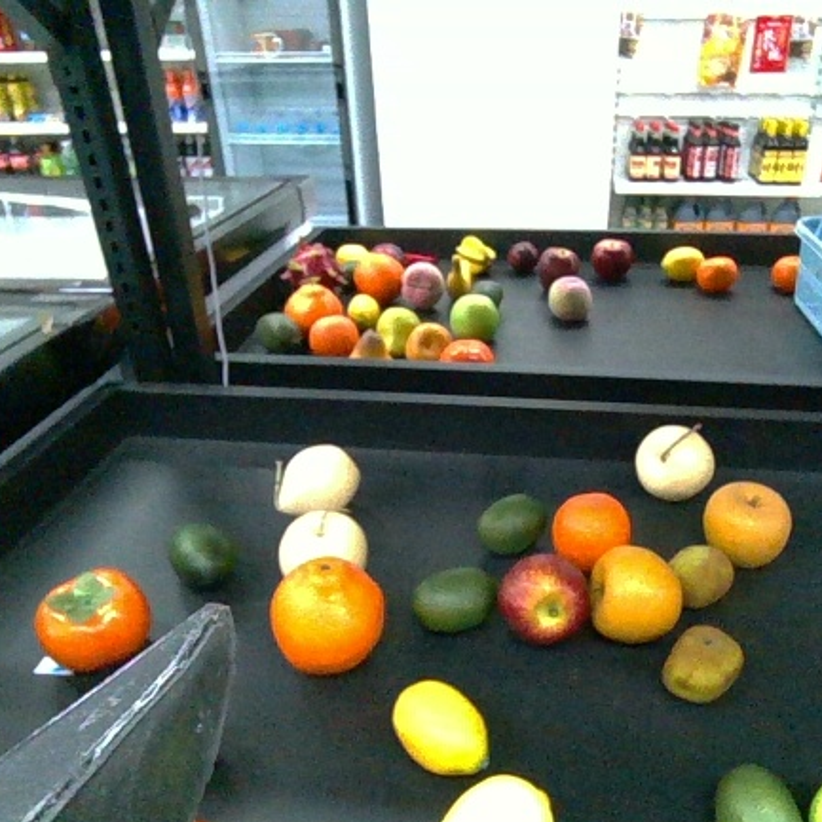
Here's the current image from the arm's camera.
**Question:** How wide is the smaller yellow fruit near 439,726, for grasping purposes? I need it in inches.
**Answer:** 2.8 in

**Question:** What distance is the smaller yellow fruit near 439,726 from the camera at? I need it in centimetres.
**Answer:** 56.7 cm

